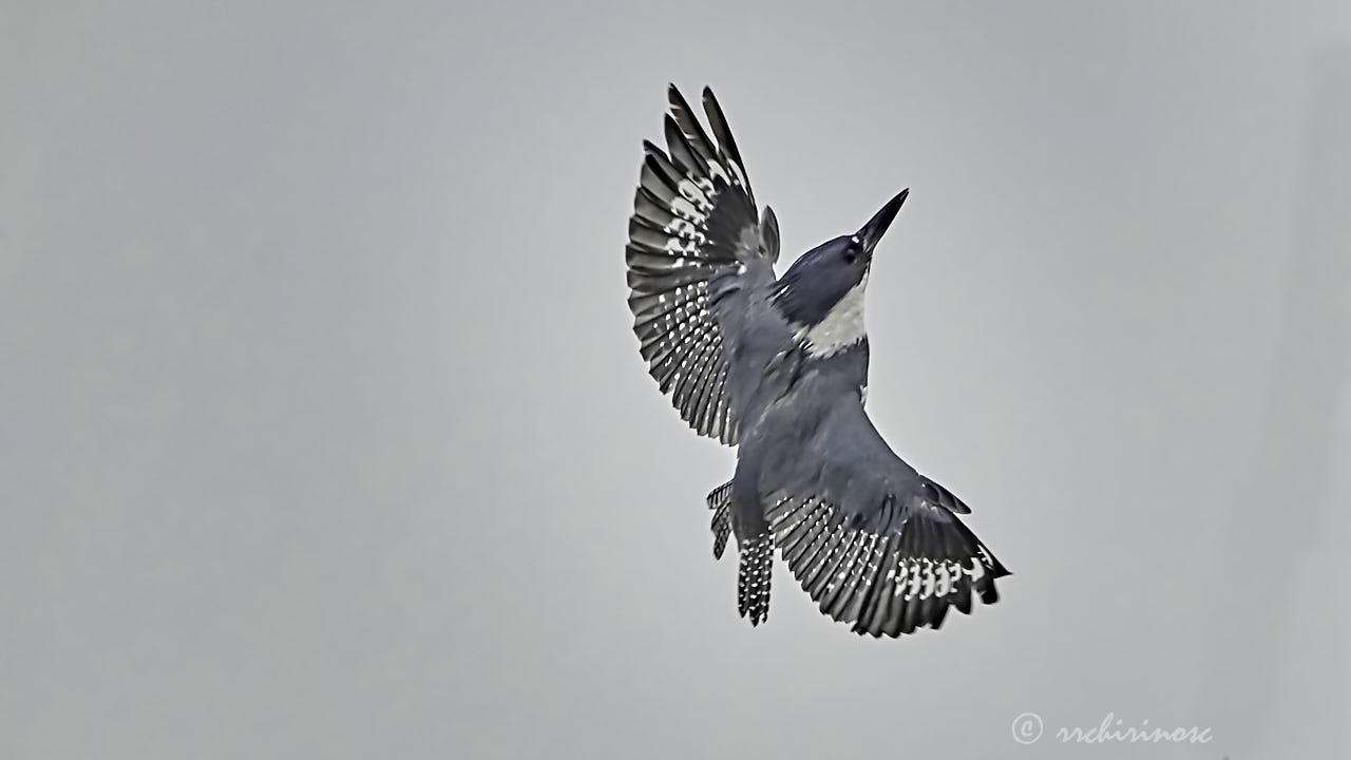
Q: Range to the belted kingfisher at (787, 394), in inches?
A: The depth is 37.5in.
